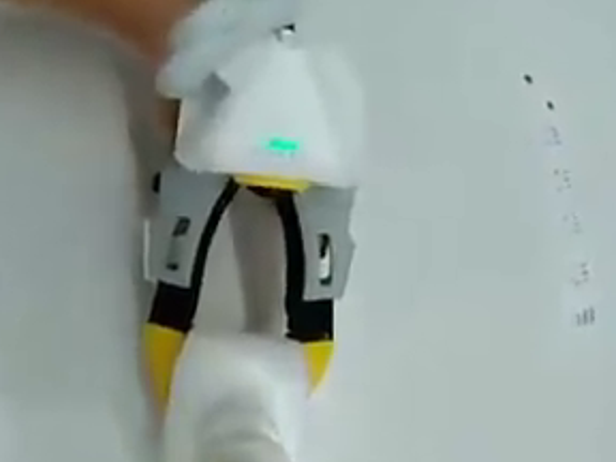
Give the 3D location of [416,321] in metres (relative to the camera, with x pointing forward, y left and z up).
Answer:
(0.330, -0.083, -0.066)

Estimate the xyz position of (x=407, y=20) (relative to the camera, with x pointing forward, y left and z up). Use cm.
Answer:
(37.1, -9.6, 18.9)

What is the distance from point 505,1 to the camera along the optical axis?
0.409m

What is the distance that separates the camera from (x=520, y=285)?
0.357m

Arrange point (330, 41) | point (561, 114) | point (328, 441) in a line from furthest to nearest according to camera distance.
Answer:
point (561, 114) > point (330, 41) > point (328, 441)

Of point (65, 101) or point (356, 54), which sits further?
point (356, 54)

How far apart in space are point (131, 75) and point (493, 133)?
0.991 feet

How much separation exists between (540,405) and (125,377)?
13.76 inches

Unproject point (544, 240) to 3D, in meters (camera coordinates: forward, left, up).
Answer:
(0.370, -0.215, -0.004)

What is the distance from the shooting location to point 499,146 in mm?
372

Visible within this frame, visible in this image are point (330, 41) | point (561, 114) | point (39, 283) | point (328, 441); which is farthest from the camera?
point (561, 114)

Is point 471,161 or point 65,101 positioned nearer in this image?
point 65,101

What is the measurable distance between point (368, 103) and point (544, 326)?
0.794 feet

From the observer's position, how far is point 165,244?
225 millimetres

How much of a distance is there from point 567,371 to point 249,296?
1.000 ft

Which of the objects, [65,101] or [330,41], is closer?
[65,101]

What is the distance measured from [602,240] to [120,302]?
44.3cm

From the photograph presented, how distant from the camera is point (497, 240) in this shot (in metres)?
0.357

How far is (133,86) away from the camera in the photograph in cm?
30.8

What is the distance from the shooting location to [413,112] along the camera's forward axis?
356 millimetres

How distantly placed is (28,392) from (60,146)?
0.597ft

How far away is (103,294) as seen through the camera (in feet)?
0.928

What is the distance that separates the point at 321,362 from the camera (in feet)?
0.816
